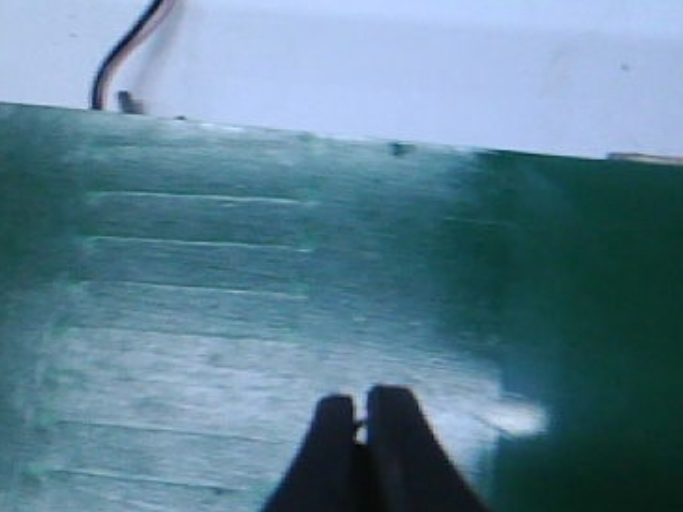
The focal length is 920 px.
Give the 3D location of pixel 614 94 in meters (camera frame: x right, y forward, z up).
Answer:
(0.103, 0.345, 0.061)

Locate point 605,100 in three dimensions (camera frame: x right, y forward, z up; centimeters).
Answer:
(10.0, 34.5, 5.9)

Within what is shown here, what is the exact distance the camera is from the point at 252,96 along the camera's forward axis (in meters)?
0.373

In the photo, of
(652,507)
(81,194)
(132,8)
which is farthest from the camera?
(132,8)

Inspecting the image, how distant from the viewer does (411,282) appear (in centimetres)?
27.5

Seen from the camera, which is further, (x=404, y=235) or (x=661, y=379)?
(x=404, y=235)

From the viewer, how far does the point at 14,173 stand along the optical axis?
306mm

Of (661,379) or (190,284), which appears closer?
(661,379)

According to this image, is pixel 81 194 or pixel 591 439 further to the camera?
pixel 81 194

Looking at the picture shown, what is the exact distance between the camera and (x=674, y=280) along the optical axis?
0.854ft

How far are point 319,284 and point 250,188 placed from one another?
0.038 m

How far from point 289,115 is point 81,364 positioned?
0.133 m

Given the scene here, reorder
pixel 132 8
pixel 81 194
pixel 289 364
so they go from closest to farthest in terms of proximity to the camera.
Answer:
pixel 289 364
pixel 81 194
pixel 132 8

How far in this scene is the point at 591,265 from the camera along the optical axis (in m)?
0.266

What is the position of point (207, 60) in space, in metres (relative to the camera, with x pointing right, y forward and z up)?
(-0.056, 0.381, 0.081)

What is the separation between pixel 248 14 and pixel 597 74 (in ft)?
0.473

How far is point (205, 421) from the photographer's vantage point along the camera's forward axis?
10.95 inches

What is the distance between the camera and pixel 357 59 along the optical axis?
0.368m

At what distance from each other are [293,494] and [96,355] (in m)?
0.212

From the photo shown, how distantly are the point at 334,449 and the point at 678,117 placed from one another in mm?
281

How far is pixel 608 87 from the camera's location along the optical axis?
346 mm

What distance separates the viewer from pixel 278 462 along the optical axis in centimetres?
27.2

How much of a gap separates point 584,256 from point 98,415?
153mm
